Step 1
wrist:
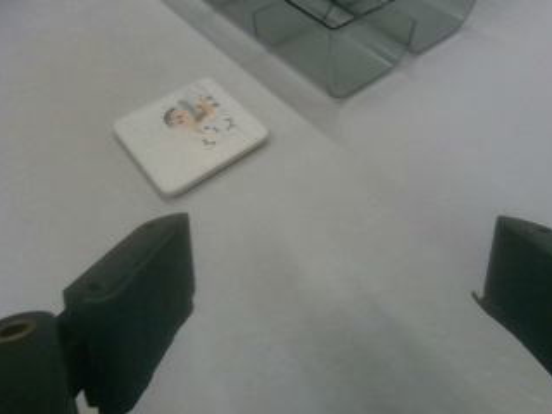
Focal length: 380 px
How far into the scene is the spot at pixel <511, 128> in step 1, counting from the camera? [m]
0.182 m
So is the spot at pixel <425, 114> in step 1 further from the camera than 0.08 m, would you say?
yes
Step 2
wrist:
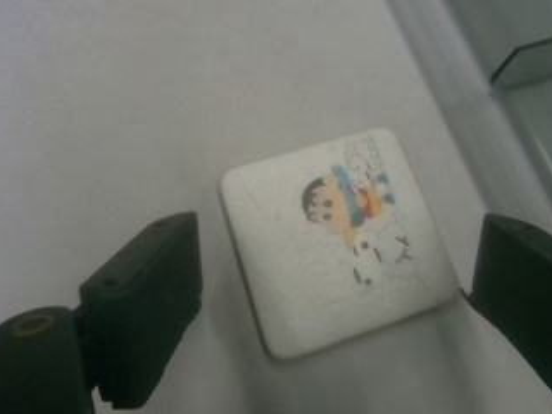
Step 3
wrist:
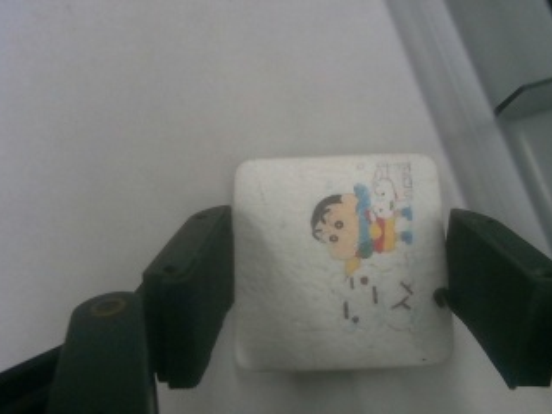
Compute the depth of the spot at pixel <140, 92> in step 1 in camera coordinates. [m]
0.211 m
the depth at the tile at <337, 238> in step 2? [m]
0.110 m
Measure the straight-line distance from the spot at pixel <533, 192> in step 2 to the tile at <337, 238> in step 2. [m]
0.069 m
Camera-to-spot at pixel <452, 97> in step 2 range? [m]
0.127 m
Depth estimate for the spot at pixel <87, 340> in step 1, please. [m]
0.063 m
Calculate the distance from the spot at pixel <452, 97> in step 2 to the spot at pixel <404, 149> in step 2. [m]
0.027 m
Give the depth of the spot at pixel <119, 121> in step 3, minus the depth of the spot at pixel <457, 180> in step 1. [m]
-0.036 m
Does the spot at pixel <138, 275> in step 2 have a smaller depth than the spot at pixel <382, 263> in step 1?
yes
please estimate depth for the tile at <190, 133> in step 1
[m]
0.185 m
